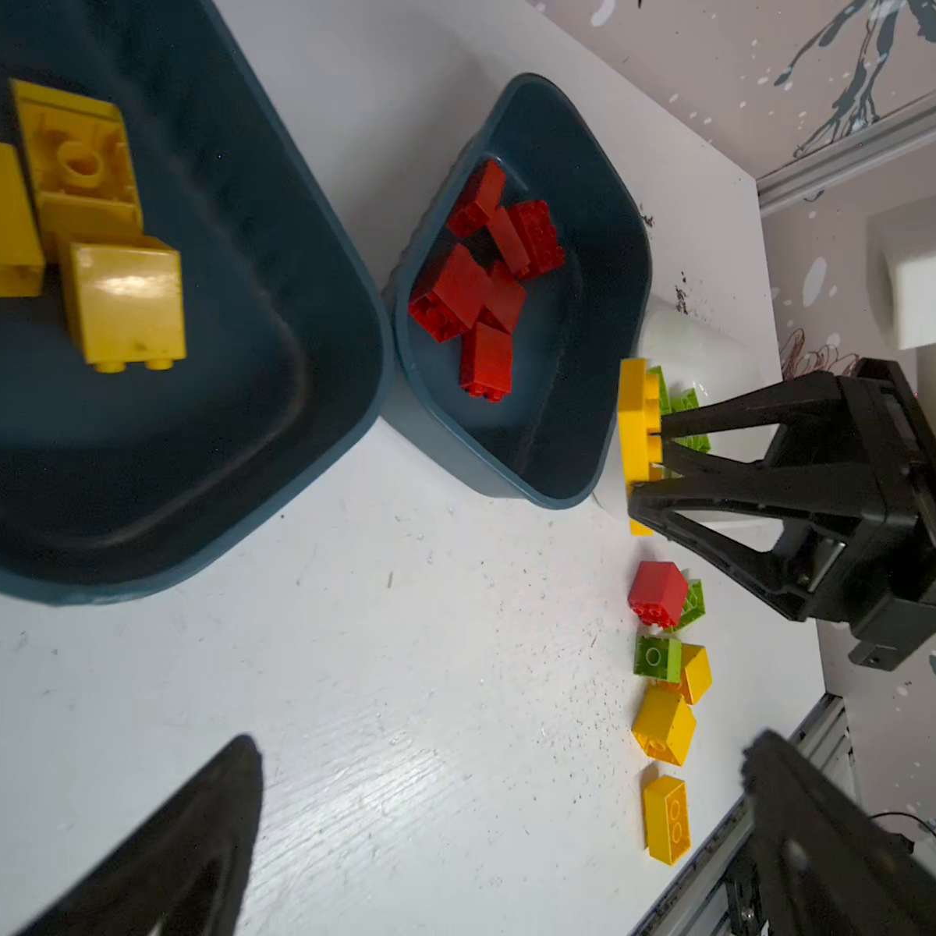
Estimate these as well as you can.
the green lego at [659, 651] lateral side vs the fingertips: right
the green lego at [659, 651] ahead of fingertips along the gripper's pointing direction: 257 mm
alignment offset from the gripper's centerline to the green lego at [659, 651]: right by 132 mm / down by 240 mm
